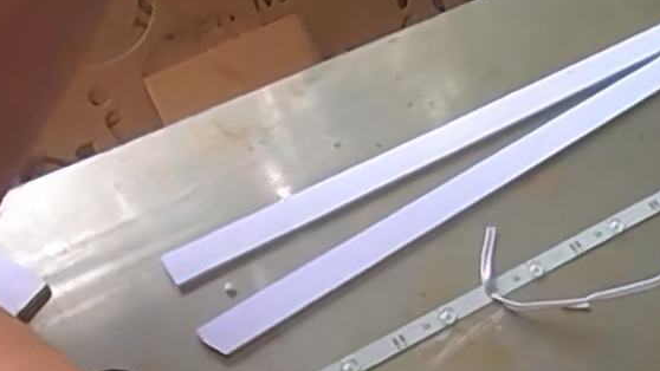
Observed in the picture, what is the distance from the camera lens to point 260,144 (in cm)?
61.2

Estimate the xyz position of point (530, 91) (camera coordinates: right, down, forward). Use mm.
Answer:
(170, -80, 646)

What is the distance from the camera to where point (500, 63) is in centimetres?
68.5

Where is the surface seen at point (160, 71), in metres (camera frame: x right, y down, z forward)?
(-0.293, -0.198, 1.370)

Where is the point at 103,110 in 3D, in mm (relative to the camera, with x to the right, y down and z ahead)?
(-369, -123, 1299)

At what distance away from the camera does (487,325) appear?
514mm

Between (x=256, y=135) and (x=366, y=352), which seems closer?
(x=366, y=352)

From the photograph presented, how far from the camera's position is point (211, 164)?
23.74 inches

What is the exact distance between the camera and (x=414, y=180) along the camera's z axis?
1.958 ft

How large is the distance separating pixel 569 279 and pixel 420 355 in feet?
0.39

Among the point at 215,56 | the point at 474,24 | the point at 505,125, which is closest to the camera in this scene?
the point at 505,125

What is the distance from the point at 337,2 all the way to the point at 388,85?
85.6cm

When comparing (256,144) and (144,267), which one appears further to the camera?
(256,144)

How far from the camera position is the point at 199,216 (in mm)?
577

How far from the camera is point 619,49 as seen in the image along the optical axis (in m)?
0.66

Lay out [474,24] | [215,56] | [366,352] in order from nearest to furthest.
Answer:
[366,352] < [474,24] < [215,56]

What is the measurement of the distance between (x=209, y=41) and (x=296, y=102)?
77.9cm

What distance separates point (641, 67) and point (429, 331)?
0.31 m

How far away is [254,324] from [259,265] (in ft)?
0.14

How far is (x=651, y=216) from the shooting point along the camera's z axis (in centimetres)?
56.9

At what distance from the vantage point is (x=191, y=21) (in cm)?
134.7

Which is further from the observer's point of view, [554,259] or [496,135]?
[496,135]

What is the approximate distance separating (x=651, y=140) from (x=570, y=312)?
191 millimetres
